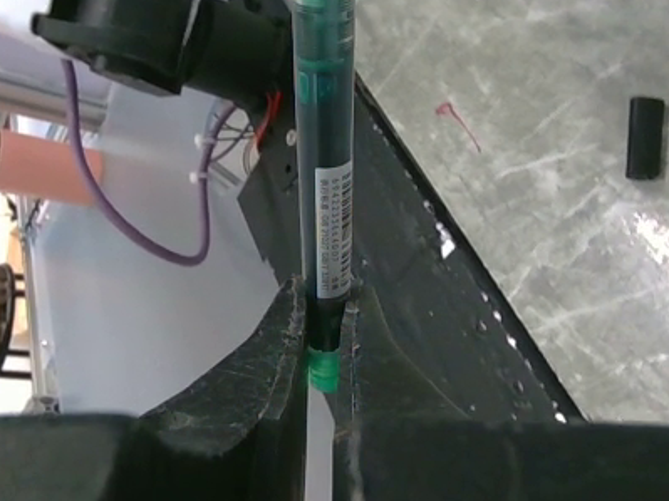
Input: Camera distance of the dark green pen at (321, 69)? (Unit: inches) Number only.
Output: 4.0
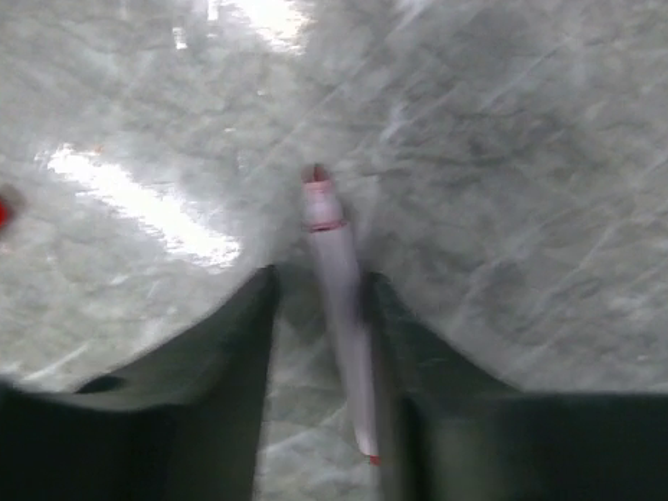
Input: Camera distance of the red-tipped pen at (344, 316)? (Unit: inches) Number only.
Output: 6.2
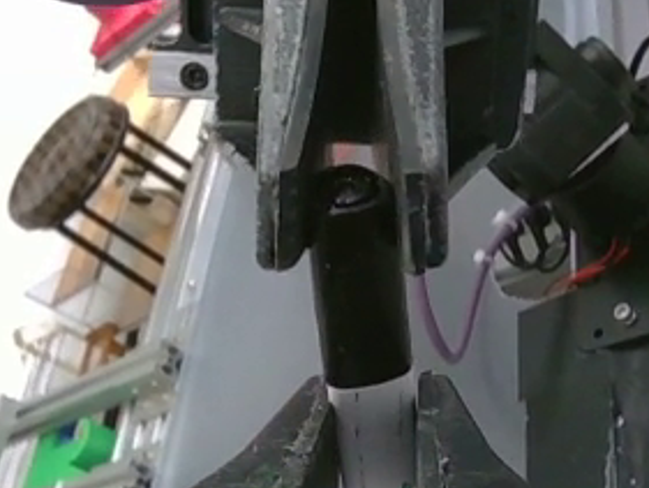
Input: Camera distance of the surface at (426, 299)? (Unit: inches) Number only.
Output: 25.0
